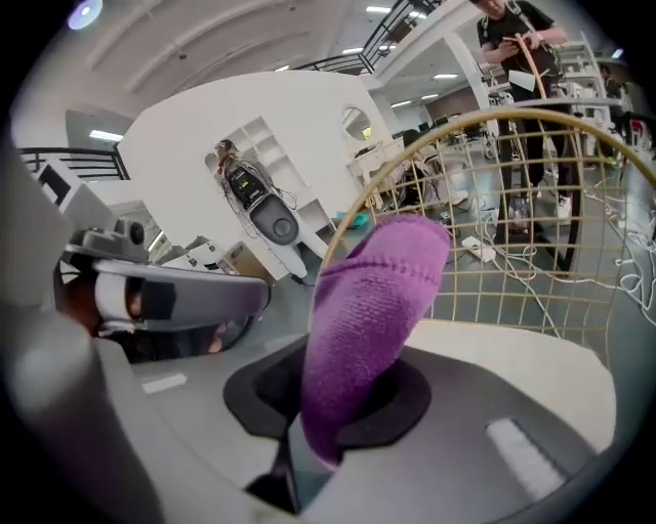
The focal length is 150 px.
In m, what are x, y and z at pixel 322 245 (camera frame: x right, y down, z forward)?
(-0.089, -0.134, 1.535)

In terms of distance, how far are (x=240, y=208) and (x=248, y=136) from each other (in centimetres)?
117.4

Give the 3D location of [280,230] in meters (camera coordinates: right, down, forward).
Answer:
(-0.415, -0.226, 1.213)

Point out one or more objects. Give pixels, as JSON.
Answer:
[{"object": "seat", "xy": [513, 353]}]

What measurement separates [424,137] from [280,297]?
5.296ft

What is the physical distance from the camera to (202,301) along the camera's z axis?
68mm

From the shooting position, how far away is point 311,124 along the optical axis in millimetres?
1680

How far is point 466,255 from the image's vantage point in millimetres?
747

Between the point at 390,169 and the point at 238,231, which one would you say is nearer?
the point at 390,169

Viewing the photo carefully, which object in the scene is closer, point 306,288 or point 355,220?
point 306,288

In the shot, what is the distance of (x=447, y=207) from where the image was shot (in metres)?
1.181

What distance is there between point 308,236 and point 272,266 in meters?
0.632

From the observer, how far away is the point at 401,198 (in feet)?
4.317

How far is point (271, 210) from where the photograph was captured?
3.774ft

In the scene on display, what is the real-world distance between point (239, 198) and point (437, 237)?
1.336m

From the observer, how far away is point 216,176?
154.1 cm

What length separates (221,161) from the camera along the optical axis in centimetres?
93.0

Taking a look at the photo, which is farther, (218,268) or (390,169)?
(218,268)
